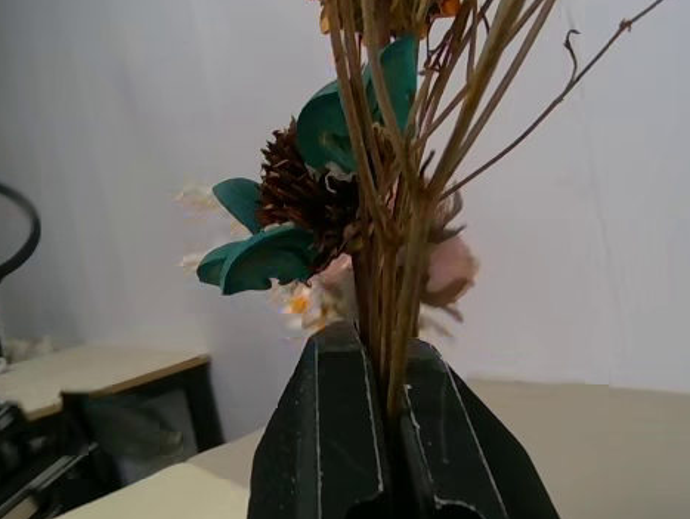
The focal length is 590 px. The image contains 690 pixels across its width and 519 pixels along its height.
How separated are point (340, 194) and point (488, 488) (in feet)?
0.17

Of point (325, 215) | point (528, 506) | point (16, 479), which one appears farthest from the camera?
point (16, 479)

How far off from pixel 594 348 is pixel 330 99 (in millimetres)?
670

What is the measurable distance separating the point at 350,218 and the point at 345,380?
3.4cm

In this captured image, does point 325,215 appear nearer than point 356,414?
No

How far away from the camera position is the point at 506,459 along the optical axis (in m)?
0.07

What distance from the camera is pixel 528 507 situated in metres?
0.06

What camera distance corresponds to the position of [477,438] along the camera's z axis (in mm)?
66

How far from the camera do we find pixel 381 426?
0.07 metres

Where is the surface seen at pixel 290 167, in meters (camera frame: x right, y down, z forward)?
(-0.009, -0.015, 0.099)

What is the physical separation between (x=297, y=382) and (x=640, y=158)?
623 millimetres

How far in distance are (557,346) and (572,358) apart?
0.071ft

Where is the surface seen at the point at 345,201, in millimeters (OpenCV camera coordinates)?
(0, -9, 98)

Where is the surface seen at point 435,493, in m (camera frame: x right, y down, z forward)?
(0.009, 0.024, 0.060)

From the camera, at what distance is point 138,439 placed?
0.689ft

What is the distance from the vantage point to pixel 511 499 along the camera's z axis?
0.06 metres

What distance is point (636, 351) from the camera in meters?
0.65

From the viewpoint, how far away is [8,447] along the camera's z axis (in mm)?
209

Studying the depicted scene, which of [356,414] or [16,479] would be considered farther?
[16,479]

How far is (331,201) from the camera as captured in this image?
98 millimetres

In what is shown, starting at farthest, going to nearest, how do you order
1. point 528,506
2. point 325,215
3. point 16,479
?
1. point 16,479
2. point 325,215
3. point 528,506
